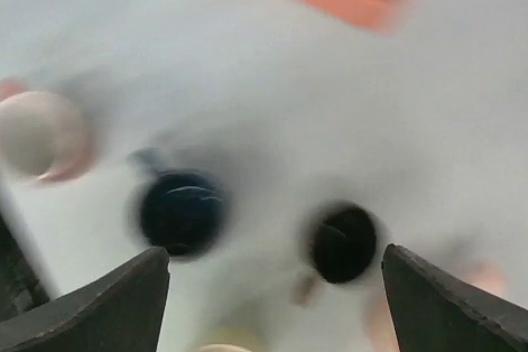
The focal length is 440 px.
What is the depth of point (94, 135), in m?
0.417
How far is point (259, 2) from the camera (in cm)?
44.0
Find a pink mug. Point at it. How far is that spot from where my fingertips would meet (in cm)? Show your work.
Where the fingertips would meet: at (275, 255), depth ≈ 14.9 cm
Pink mug: at (33, 135), depth ≈ 34.1 cm
Forward = object depth − fingertip depth = 34.1 − 14.9 = 19.2 cm
Right of the fingertips ≈ -19.1 cm
Down from the fingertips ≈ -7.2 cm
Straight-line distance = √(forward² + right² + down²) = √(19.2² + (-19.1)² + (-7.2)²) = 28.0 cm
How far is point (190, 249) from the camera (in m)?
0.373
